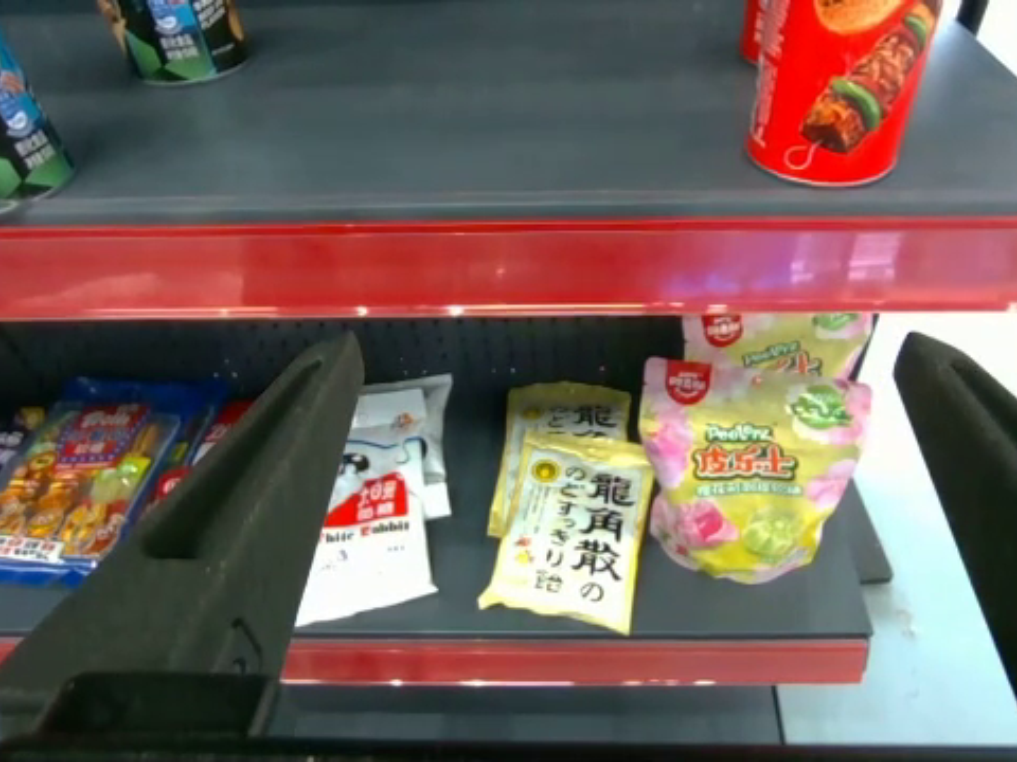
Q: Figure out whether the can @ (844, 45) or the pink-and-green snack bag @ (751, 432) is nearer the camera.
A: The can.
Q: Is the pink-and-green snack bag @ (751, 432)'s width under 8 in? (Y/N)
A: Y.
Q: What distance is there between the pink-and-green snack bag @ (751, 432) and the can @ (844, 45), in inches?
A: 14.0 in.
